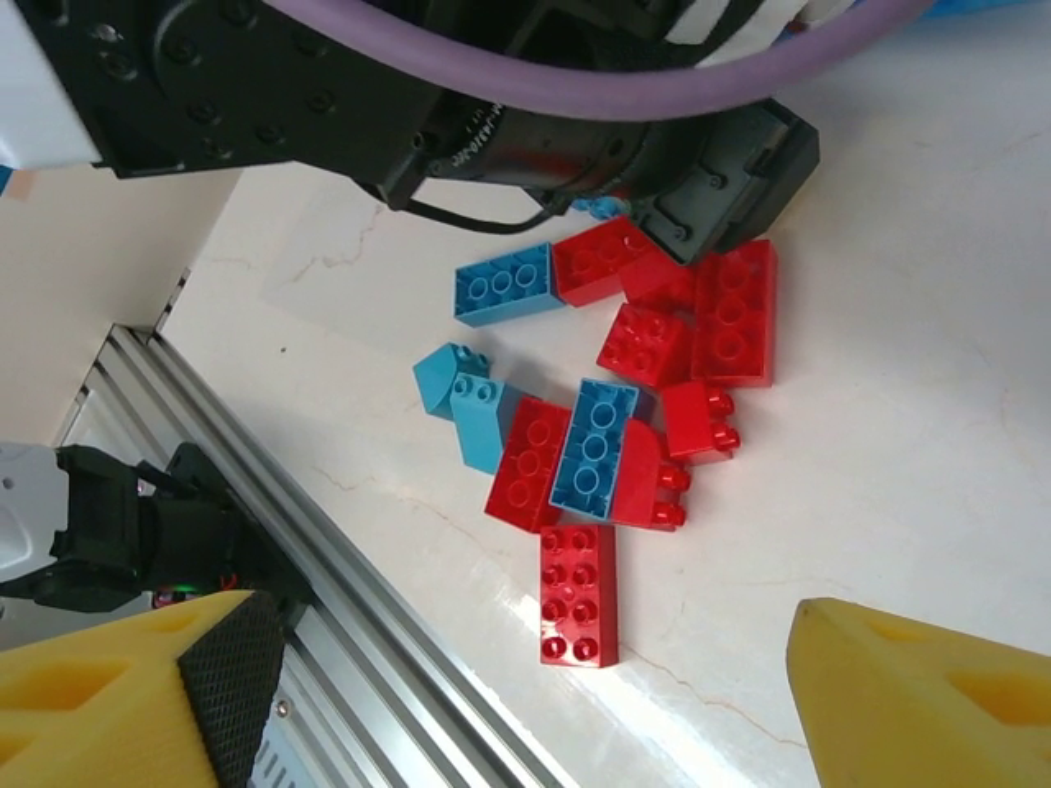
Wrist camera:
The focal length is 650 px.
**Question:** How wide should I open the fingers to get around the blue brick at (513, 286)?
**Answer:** Around 3.6 cm across.

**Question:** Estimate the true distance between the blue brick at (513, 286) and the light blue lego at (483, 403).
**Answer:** approx 7.1 cm

